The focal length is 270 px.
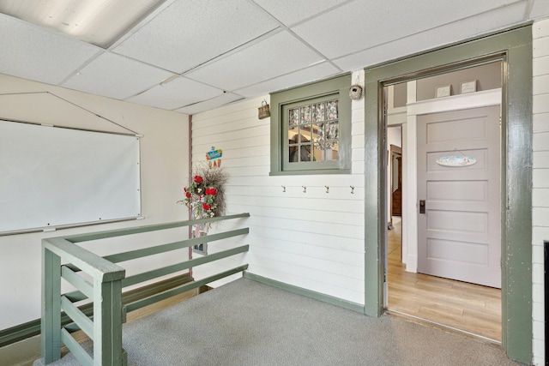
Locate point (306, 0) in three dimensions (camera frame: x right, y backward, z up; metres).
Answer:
(0.19, -1.58, 1.08)

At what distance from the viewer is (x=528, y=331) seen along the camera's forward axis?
181cm

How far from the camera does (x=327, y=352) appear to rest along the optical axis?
201cm

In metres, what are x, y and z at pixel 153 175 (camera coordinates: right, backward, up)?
(-1.71, -3.75, 0.11)

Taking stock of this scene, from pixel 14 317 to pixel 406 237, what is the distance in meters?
4.69

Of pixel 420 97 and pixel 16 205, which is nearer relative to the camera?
pixel 16 205

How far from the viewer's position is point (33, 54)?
85.1 inches

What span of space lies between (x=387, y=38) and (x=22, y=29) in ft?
8.40

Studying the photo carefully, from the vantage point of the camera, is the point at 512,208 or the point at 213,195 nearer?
the point at 512,208

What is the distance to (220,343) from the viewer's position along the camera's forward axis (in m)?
2.17

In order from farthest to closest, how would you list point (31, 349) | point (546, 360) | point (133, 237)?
point (133, 237) > point (31, 349) > point (546, 360)

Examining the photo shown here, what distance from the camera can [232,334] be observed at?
2281mm

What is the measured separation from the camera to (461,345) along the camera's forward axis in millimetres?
2059

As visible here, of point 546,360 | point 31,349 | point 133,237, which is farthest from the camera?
point 133,237

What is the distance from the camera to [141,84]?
2857mm

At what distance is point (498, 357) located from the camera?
1906mm

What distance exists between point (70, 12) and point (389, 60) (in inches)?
94.7

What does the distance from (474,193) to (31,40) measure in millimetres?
4643

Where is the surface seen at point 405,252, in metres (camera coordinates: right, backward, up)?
(1.96, -4.00, -1.04)

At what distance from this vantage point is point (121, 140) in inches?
134

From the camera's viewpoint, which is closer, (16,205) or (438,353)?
(438,353)

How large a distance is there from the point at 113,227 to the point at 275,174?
2136 mm

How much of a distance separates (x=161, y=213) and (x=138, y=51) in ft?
7.69
